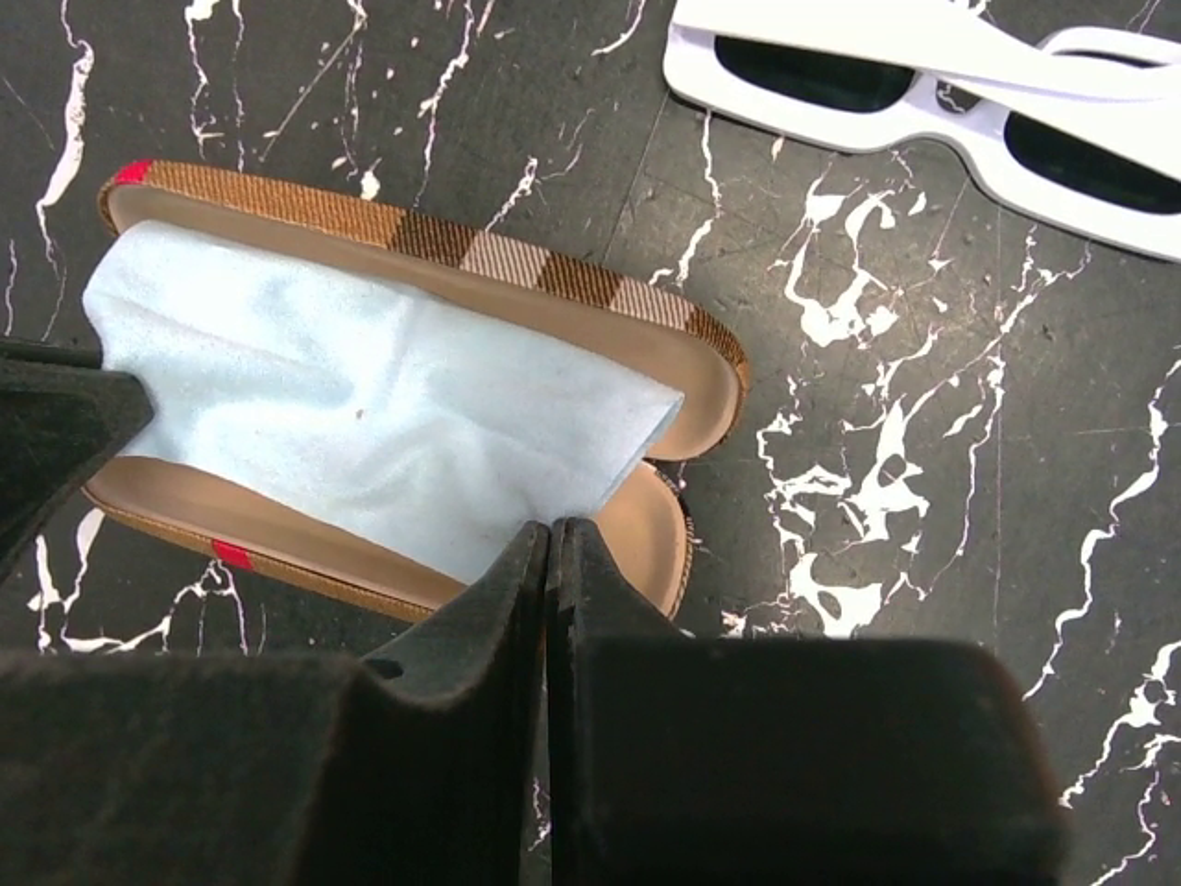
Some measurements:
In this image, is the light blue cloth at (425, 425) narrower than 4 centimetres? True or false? False
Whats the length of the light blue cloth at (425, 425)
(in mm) 118 millimetres
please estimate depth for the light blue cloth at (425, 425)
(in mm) 162 millimetres
